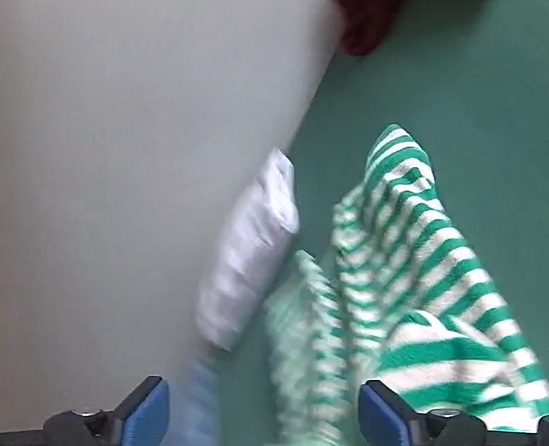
* **closer: the spot at (x=188, y=387) or the spot at (x=217, y=126):** spot at (x=217, y=126)
* **depth reading for the spot at (x=451, y=56) (millimetres):** 386
* **the spot at (x=146, y=348) range from camera (millimetres):** 1026
* **the spot at (x=82, y=367) range from camera (millimetres):** 1057
* **distance from camera to the spot at (x=80, y=367) (millimetres):** 1056
